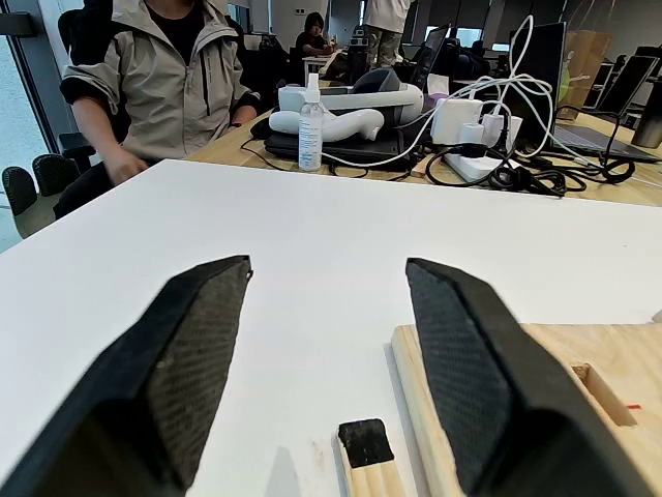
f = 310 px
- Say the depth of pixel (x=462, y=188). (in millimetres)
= 492
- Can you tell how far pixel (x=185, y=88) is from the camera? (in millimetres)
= 908
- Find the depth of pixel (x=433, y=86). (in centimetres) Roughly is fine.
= 96
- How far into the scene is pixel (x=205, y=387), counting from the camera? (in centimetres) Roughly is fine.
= 7
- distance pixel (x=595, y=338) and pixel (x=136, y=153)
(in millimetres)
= 1080
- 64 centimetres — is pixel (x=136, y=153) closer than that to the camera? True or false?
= False
